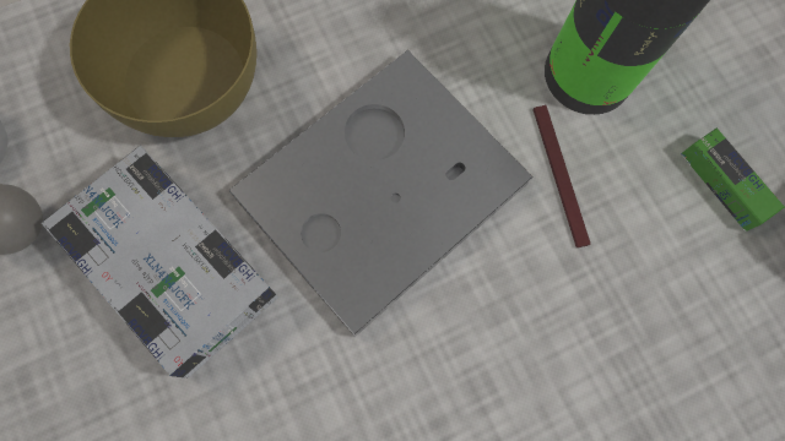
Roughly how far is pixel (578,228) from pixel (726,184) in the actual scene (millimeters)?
99
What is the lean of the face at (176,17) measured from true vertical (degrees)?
30
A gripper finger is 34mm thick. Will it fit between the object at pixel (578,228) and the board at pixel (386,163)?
no
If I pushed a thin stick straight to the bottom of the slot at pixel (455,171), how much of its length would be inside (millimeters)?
9
